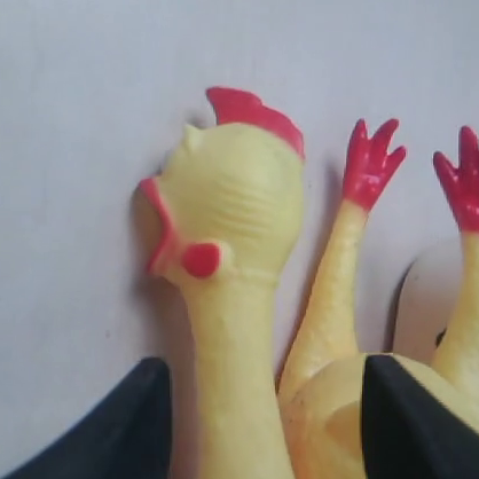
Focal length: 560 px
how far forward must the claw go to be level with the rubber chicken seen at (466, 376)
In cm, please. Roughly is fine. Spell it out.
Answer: nine centimetres
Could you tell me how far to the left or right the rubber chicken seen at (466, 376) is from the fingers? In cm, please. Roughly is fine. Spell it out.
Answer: right: eight centimetres
